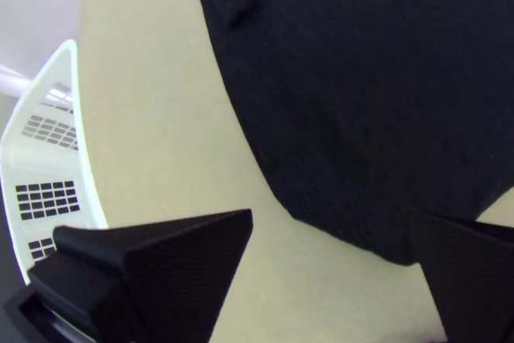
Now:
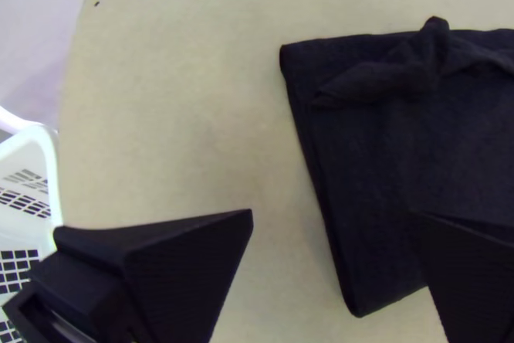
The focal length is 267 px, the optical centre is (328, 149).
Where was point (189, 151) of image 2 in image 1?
[142, 0]
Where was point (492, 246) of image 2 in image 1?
on the gripper
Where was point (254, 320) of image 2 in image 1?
[161, 71]
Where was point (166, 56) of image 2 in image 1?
out of view
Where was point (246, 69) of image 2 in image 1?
out of view
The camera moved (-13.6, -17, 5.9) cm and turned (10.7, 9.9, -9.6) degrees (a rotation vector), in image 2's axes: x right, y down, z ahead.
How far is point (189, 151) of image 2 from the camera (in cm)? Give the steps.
Same point in image 1: (142, 0)
Lens distortion: too large to triangulate
Estimated depth: about 14.9 cm
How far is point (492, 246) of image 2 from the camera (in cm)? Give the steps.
Same point in image 1: it moves with the camera, so can't triangulate
Estimated depth: about 5.5 cm
